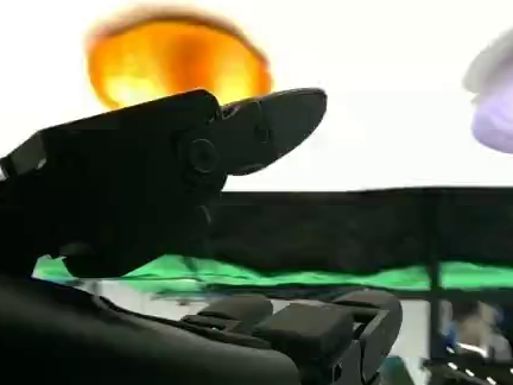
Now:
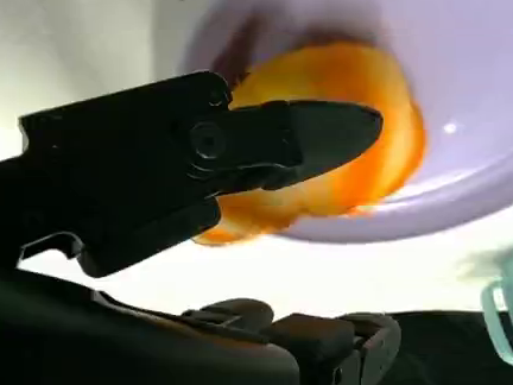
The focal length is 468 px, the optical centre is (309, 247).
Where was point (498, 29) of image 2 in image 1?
out of view
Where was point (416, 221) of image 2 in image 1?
out of view
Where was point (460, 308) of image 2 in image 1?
out of view
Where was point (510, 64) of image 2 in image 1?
out of view
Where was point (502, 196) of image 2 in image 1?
out of view
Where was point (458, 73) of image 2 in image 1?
out of view
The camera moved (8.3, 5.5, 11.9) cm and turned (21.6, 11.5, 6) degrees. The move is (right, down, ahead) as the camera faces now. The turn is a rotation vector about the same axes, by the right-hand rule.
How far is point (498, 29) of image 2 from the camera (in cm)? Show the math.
Same point in image 1: out of view, so can't triangulate
Estimated depth ≈ 17.9 cm
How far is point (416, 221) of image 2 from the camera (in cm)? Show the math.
Same point in image 1: out of view, so can't triangulate
Estimated depth ≈ 27.0 cm
